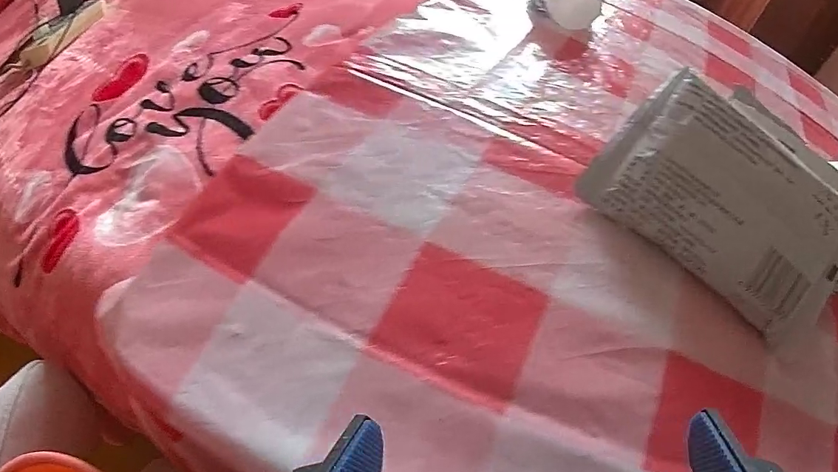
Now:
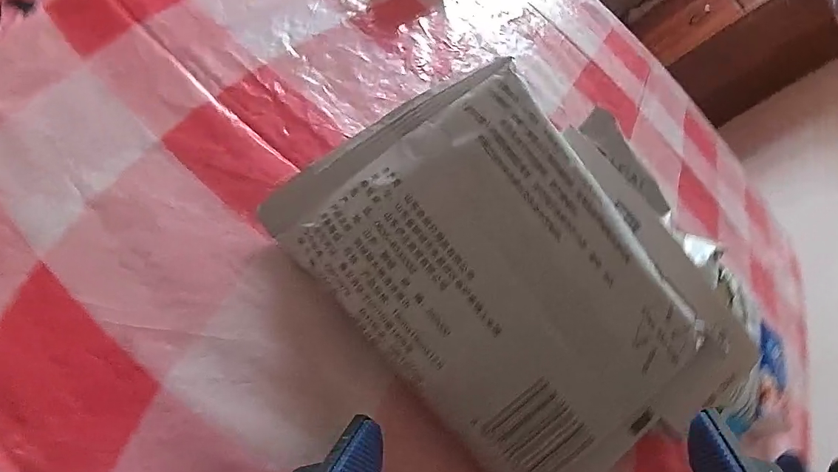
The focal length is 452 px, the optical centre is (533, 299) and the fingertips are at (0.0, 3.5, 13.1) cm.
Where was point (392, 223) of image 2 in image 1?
[663, 175]
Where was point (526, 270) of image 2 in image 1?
[745, 185]
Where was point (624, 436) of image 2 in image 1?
[825, 284]
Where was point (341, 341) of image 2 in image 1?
[647, 253]
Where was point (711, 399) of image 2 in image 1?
out of view
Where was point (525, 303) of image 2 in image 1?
[750, 204]
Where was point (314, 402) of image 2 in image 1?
[642, 291]
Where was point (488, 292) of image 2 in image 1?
[730, 202]
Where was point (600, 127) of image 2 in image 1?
[746, 96]
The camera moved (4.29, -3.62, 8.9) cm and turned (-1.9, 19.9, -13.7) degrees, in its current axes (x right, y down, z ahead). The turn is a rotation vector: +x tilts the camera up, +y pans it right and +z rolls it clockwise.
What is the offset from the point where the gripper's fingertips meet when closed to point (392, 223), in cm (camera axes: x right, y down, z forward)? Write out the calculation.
In image 1: (663, 175)
Lens distortion: too large to triangulate
Estimated depth ~ 12.4 cm
Right of the camera ~ -4.0 cm
Down from the camera ~ -2.2 cm
From the fingertips = (right, down, depth) - fingertips = (-4.0, -2.2, 12.4) - (0.0, 3.5, 13.1) = (-4.0, -5.7, -0.7) cm
Between the fingers? no
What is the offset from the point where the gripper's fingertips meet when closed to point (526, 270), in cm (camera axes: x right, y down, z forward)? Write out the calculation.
In image 1: (745, 185)
Lens distortion: too large to triangulate
Estimated depth ~ 13.1 cm
Right of the camera = (x - centre x) * depth / focal length = (526 - 533) * 13.1 / 452 = -0.2 cm
Down from the camera = (y - centre y) * depth / focal length = (270 - 299) * 13.1 / 452 = -0.8 cm
From the fingertips = (right, down, depth) - fingertips = (-0.2, -0.8, 13.1) - (0.0, 3.5, 13.1) = (-0.2, -4.3, 0.0) cm
Between the fingers? no
